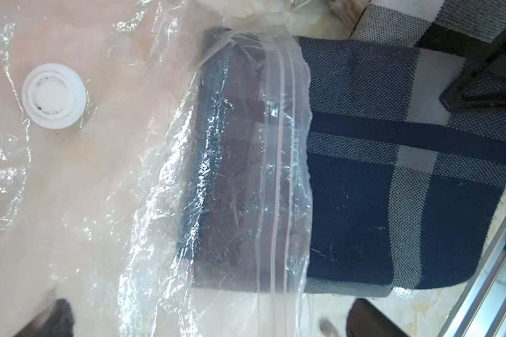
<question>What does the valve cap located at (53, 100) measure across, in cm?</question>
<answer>5.7 cm</answer>
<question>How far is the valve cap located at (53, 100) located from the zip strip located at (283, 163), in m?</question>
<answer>0.215 m</answer>
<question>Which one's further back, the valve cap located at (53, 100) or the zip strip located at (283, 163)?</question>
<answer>The valve cap</answer>
